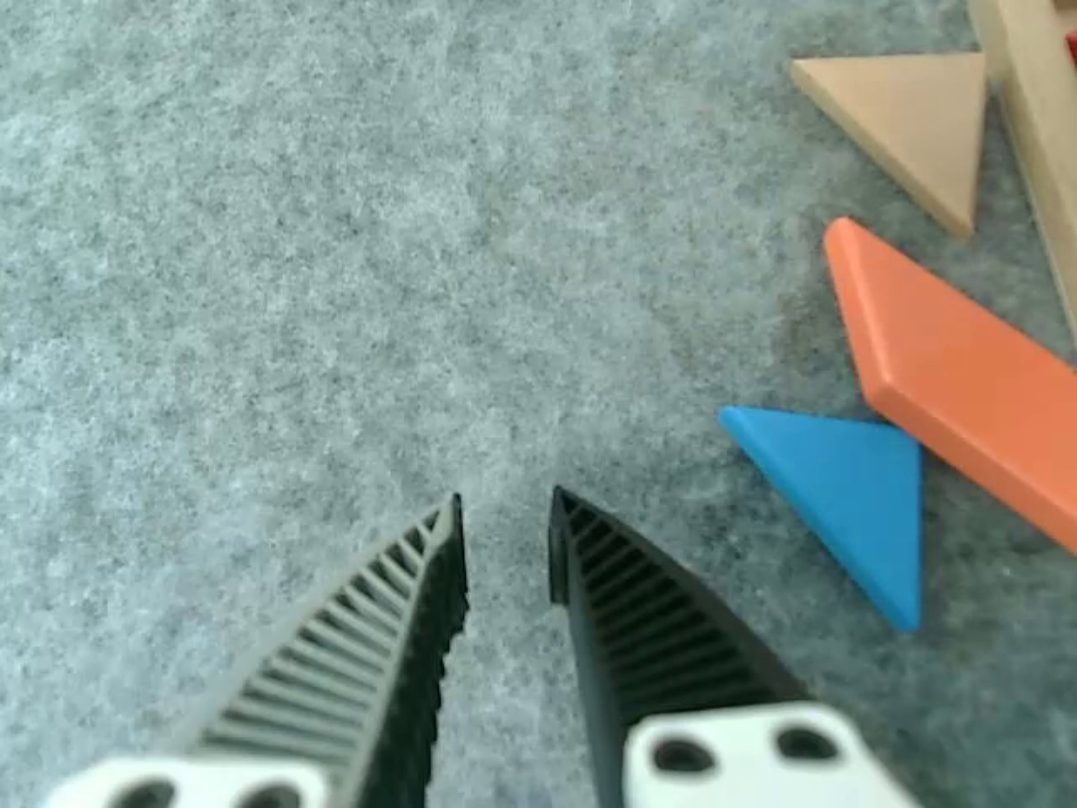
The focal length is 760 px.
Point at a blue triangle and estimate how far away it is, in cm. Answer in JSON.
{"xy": [840, 507], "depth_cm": 12.1}
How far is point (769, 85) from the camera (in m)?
0.138
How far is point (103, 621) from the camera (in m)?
0.138
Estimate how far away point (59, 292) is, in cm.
14.8
